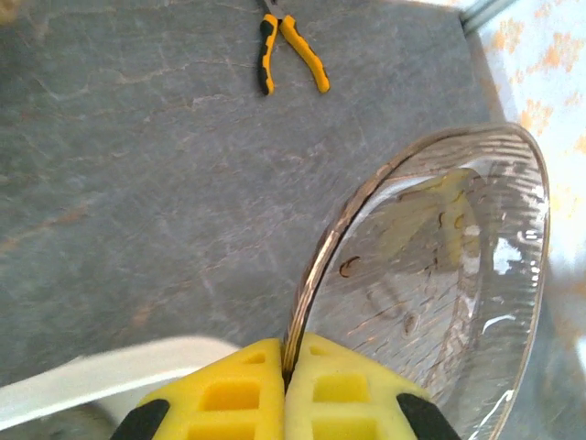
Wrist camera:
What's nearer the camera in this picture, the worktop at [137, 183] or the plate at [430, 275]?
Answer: the plate
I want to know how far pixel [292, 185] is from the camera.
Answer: about 15 in
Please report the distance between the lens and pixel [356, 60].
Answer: about 18 in
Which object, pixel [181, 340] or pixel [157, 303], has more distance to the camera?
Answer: pixel [157, 303]
